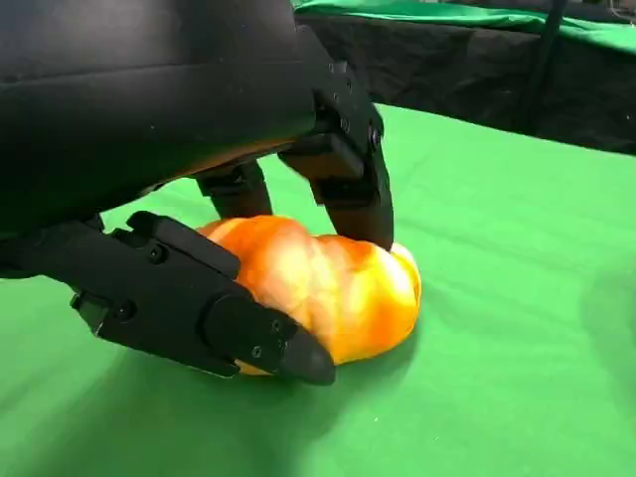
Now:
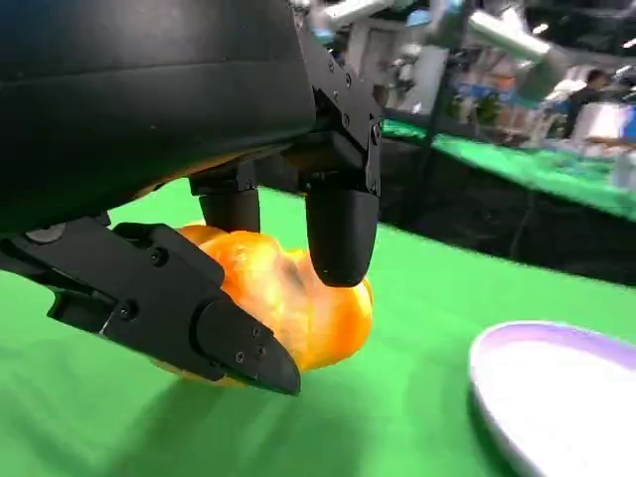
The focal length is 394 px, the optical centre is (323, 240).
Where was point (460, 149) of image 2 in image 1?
[595, 33]
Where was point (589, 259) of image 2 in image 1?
out of view
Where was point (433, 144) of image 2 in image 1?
[559, 29]
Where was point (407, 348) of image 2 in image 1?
[569, 271]
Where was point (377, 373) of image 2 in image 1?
[536, 301]
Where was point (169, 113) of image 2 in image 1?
on the gripper
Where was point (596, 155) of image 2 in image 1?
out of view
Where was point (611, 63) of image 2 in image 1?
out of view
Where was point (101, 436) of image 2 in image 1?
hidden
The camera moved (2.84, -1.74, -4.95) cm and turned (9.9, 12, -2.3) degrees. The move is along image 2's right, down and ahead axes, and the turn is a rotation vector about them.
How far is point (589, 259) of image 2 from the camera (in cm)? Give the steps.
In image 1: out of view, so can't triangulate
Depth ≈ 81.3 cm
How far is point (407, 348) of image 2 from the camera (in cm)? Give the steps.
In image 1: (569, 271)
Lens distortion: small
With the camera's turn undone = (569, 271) rotated by (-9.9, -12, 2.3) degrees = (469, 342)
Disparity in x = 469 − 407 = 62 px
Pixels from centre = 469 − 323 = 146 px
Depth = (focal length × move right − pixels from centre × move ahead) ÷ disparity = (394 × 2.84 − 146 × (-4.95)) ÷ 62 = (1118.96 − (-722.7)) ÷ 62 = 1841.66 ÷ 62 = 29.7 cm
